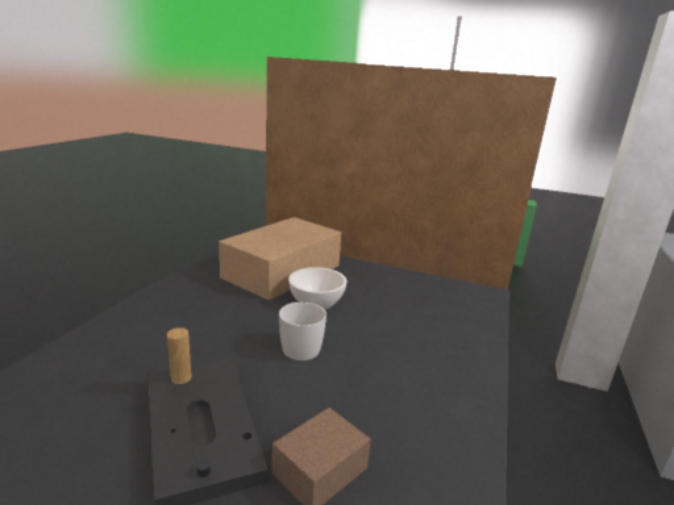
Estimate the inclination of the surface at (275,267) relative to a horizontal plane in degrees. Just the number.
90

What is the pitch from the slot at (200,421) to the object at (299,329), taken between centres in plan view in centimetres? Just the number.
19

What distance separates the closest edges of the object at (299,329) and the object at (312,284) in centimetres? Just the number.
6

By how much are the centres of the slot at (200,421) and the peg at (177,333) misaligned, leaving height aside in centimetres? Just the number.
8

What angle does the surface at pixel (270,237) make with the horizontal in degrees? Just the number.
0

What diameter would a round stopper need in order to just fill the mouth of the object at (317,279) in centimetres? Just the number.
9

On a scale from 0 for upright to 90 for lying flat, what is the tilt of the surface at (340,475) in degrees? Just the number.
0

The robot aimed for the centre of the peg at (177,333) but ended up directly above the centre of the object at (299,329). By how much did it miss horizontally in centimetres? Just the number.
17

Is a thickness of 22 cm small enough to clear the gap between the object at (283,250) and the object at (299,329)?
No

